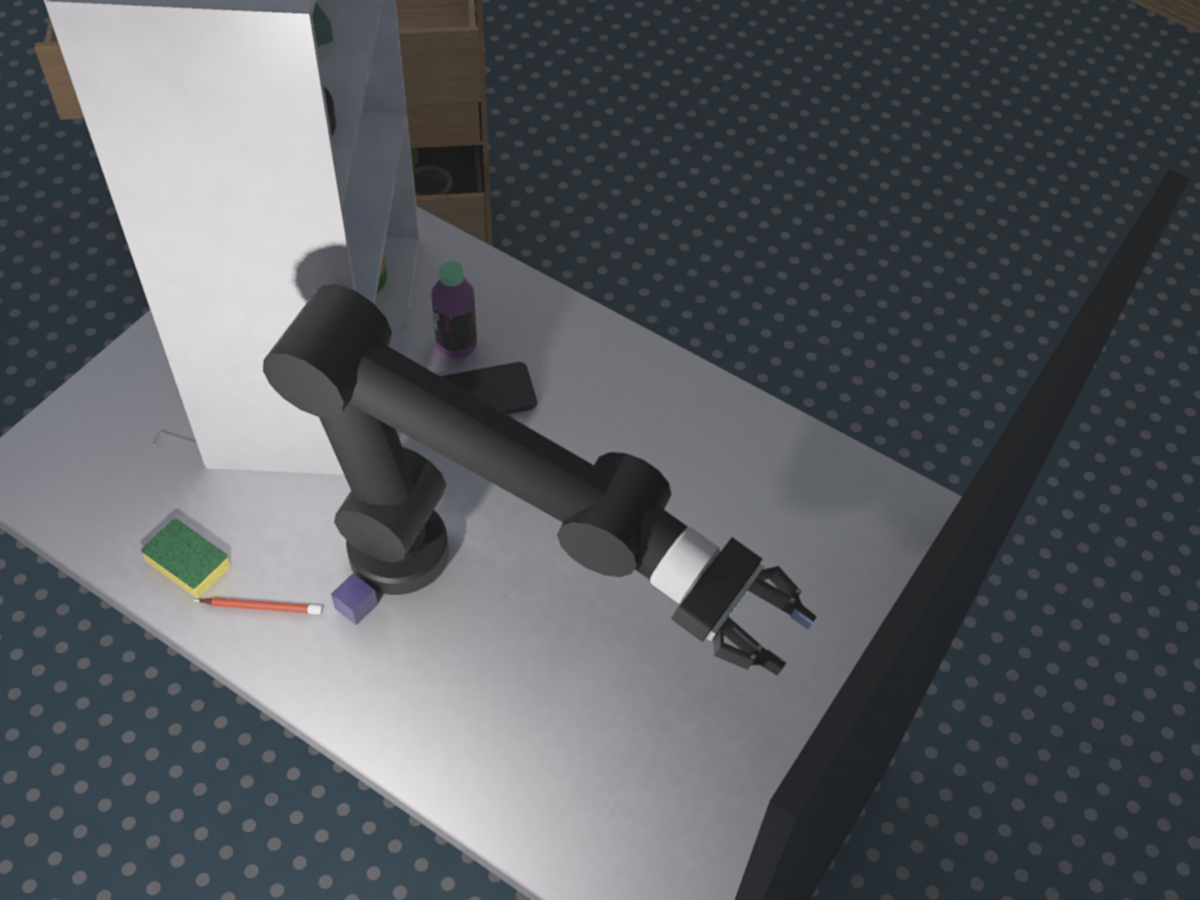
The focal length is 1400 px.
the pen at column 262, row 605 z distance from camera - 159 centimetres.
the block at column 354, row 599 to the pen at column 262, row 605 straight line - 11 centimetres.
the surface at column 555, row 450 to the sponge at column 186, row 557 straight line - 48 centimetres.
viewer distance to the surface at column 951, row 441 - 273 centimetres.
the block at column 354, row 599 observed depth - 157 centimetres.
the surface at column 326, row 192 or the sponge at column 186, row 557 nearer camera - The surface at column 326, row 192.
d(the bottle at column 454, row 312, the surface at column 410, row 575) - 35 centimetres.
